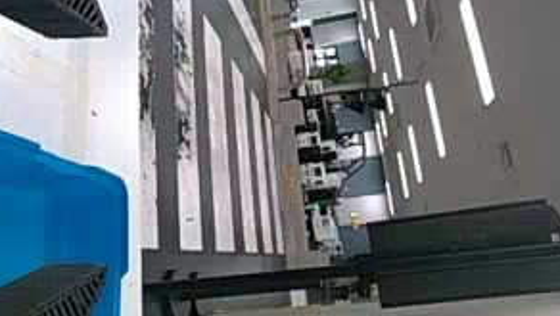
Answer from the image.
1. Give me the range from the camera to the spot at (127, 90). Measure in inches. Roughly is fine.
28 inches
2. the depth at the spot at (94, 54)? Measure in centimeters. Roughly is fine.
63 centimeters
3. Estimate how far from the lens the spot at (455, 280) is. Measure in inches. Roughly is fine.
65 inches
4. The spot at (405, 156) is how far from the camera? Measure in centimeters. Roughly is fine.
753 centimeters
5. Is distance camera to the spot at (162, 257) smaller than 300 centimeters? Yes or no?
yes
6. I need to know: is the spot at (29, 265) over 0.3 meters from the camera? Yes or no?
yes
